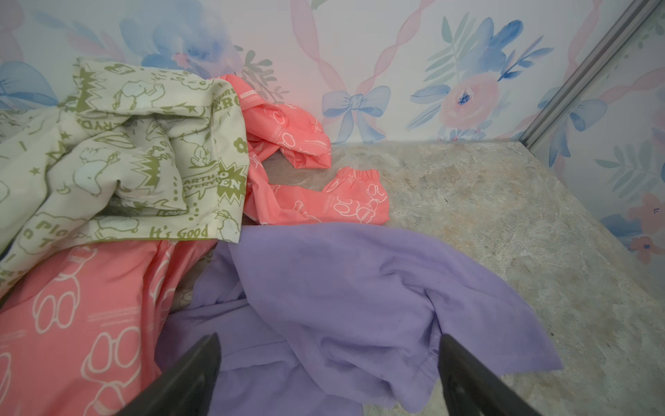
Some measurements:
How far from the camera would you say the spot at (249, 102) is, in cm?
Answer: 35.9 centimetres
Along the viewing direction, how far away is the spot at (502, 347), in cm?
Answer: 30.0 centimetres
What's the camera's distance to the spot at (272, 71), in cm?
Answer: 40.2 centimetres
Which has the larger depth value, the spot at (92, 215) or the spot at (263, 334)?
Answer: the spot at (263, 334)
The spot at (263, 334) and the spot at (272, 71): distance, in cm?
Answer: 38.3 centimetres
